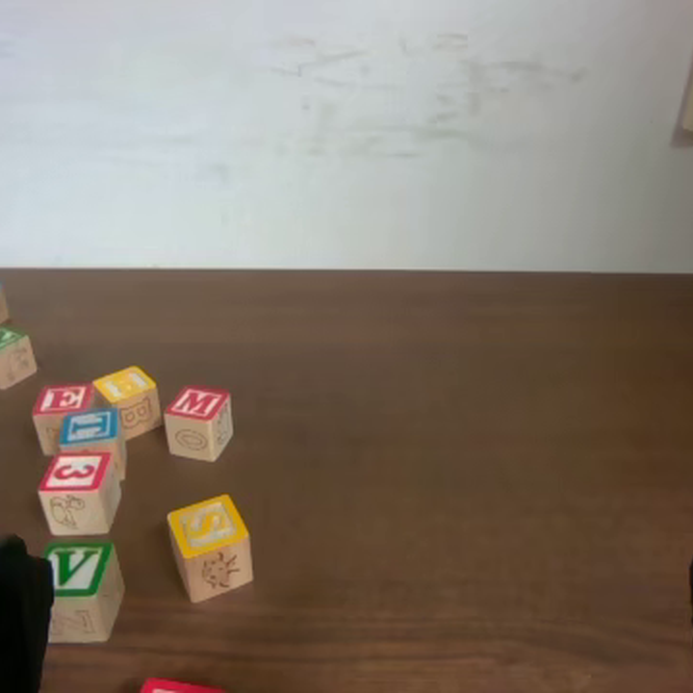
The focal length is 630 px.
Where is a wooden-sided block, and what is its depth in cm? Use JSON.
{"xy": [89, 588], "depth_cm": 25.8}
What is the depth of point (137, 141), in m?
0.562
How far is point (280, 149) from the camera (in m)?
0.569
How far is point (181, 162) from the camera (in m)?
0.573
